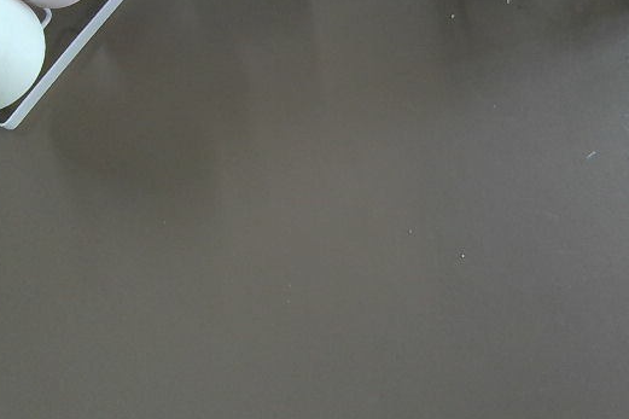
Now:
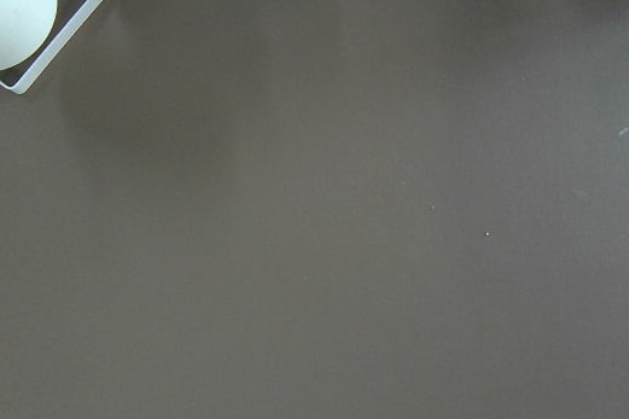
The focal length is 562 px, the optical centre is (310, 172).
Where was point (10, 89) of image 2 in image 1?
[1, 126]
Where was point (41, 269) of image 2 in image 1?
[33, 299]
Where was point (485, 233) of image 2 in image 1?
[461, 255]
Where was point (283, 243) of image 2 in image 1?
[266, 269]
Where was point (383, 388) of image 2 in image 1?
[365, 407]
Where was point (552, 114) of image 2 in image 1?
[522, 139]
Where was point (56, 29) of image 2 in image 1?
[45, 68]
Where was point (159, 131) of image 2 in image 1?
[146, 162]
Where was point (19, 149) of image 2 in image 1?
[11, 182]
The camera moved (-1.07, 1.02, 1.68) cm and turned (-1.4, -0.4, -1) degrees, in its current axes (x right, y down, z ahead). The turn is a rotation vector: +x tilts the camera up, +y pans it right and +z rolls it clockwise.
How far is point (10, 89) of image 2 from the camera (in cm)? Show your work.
Same point in image 1: (1, 126)
Lens distortion: small
Corrected for the turn = (1, 126) rotated by (1.4, 0.4, 1) degrees = (6, 107)
Disparity in y = 107 − 89 = 18 px
Pixels from centre = 107 − 172 = -65 px
Depth = (focal length × move down − pixels from centre × move ahead) ÷ disparity = (562 × 1.02 − (-65) × 1.68) ÷ 18 = (573.24 − (-109.2)) ÷ 18 = 682.44 ÷ 18 = 37.9 cm
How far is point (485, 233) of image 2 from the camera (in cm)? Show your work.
Same point in image 1: (461, 255)
Lens distortion: small
Corrected for the turn = (461, 255) rotated by (1.4, 0.4, 1) degrees = (463, 244)
Disparity in x = 463 − 485 = -22 px
Pixels from centre = 463 − 310 = 153 px
Depth = (focal length × move right − pixels from centre × move ahead) ÷ disparity = (562 × (-1.07) − 153 × 1.68) ÷ (-22) = (-601.34 − 257.04) ÷ (-22) = -858.38 ÷ (-22) = 39.0 cm
